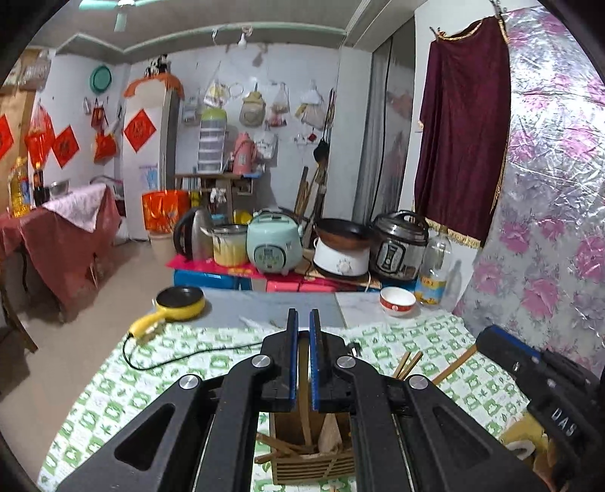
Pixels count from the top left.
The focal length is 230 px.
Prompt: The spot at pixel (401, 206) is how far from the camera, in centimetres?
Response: Close to 122.8 cm.

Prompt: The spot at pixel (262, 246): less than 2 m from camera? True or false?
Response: true

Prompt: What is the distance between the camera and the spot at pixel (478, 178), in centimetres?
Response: Close to 56.9 cm.

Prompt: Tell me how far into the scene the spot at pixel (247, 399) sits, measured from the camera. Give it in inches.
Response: 2.4 in.

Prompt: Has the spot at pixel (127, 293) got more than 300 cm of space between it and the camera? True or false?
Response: false

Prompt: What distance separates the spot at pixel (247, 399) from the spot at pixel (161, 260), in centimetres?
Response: It comes to 203.3 cm.

